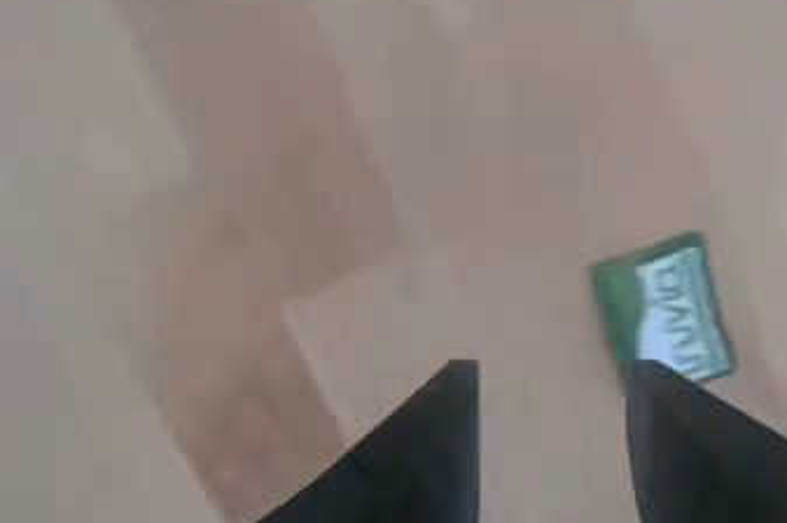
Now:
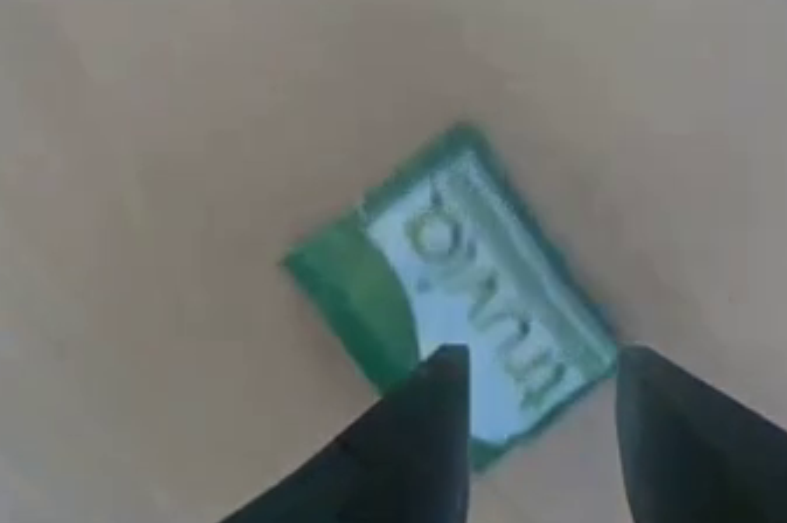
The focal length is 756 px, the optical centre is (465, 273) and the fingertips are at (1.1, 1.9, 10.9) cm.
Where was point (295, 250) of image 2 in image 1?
[600, 263]
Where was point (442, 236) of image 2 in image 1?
[672, 281]
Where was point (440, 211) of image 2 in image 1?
[674, 270]
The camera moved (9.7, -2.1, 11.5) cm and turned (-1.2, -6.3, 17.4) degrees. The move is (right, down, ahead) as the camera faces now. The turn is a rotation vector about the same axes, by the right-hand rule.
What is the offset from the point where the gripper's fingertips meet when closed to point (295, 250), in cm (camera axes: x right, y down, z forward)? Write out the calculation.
Same point in image 1: (600, 263)
Lens distortion: small
Without the rotation = (600, 263) rotated by (1.2, 6.3, -17.4) degrees = (675, 193)
Shift in x = 675 - 295 = 380 px
Pixels from centre = 675 - 465 = 210 px
Depth = (focal length * move right - pixels from centre * move ahead) / shift = (756 * 9.7 - 210 * 11.5) / 380 = (7333.2 - 2415) / 380 = 4918.2 / 380 = 12.9 cm
Right of the camera = (x - centre x) * depth / focal length = (295 - 465) * 12.9 / 756 = -2.9 cm
Down from the camera = (y - centre y) * depth / focal length = (250 - 273) * 12.9 / 756 = -0.4 cm
From the fingertips = (right, down, depth) - fingertips = (-2.9, -0.4, 12.9) - (1.1, 1.9, 10.9) = (-4.0, -2.3, 2.0) cm
If I closed now, would that point be between the fingertips? no
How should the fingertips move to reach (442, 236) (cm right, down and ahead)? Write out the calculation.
Same point in image 1: (672, 281)
Lens distortion: small
Without the rotation = (672, 281) rotated by (1.2, 6.3, -17.4) degrees = (754, 188)
Shift in x = 754 - 442 = 312 px
Pixels from centre = 754 - 465 = 289 px
Depth = (focal length * move right - pixels from centre * move ahead) / shift = (756 * 9.7 - 289 * 11.5) / 312 = (7333.2 - 3323.5) / 312 = 4009.7 / 312 = 12.9 cm
Right of the camera = (x - centre x) * depth / focal length = (442 - 465) * 12.9 / 756 = -0.4 cm
Down from the camera = (y - centre y) * depth / focal length = (236 - 273) * 12.9 / 756 = -0.6 cm
From the fingertips = (right, down, depth) - fingertips = (-0.4, -0.6, 12.9) - (1.1, 1.9, 10.9) = (-1.5, -2.5, 2.0) cm
If I closed now, would that point be between the fingertips? no
